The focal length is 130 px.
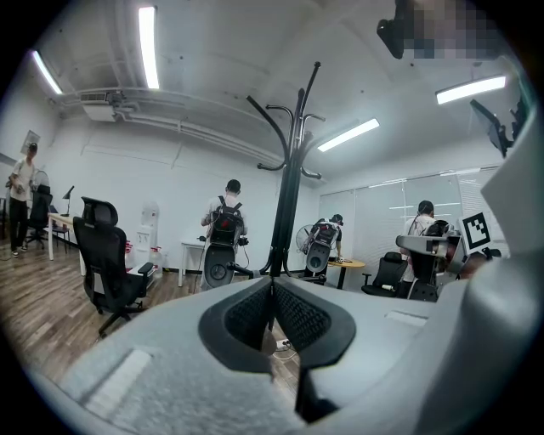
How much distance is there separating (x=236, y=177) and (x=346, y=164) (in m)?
2.939

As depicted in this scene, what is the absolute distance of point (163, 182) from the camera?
2.069m

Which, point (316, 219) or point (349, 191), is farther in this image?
point (316, 219)

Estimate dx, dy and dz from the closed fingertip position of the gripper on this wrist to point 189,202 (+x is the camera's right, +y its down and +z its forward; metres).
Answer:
(-1.682, -0.295, 2.220)

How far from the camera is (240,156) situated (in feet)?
9.533

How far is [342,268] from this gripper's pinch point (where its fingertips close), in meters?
2.647

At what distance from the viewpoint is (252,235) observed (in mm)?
2961

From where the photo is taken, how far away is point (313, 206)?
388.3 cm

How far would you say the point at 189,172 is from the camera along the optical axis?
2343 millimetres

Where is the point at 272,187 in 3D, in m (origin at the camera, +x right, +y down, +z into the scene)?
(0.018, -0.713, 3.294)

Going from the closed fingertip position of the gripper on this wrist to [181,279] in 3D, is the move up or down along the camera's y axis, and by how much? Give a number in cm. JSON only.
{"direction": "down", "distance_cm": 106.0}

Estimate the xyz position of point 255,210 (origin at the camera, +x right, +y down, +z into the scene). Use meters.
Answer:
(-0.389, -0.102, 3.025)

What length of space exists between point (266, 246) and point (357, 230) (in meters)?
2.191

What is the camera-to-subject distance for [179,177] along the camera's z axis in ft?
7.341

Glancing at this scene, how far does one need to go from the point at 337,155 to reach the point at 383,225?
7.253 feet

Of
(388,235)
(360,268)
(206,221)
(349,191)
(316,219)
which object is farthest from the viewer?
(316,219)

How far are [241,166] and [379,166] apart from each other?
10.628 feet

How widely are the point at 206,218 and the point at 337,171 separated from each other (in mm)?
3553

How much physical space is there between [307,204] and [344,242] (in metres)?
1.540

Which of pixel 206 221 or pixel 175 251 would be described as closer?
pixel 206 221

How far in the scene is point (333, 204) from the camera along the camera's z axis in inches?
129.63

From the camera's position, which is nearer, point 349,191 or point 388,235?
point 388,235

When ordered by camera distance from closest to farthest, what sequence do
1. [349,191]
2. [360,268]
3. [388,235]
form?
[388,235], [360,268], [349,191]

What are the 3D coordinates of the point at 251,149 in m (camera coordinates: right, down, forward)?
(-0.437, -1.397, 2.535)

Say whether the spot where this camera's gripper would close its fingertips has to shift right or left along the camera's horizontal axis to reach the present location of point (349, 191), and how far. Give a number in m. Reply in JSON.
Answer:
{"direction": "right", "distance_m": 1.973}

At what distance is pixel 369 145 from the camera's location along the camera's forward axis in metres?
2.555

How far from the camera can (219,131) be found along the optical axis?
8.251 feet
